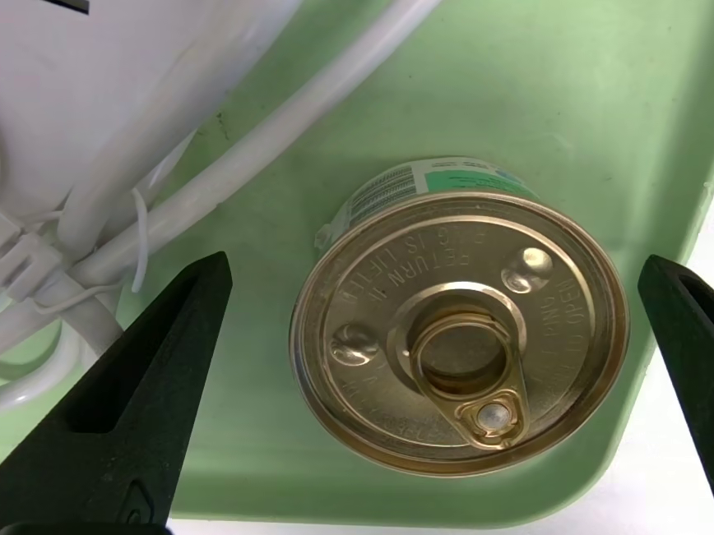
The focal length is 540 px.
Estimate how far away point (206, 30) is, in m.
0.080
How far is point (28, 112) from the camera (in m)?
0.084
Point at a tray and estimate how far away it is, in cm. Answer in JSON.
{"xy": [581, 89], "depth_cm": 11.8}
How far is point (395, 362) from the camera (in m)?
0.103
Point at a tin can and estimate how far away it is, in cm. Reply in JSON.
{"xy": [461, 315], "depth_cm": 9.6}
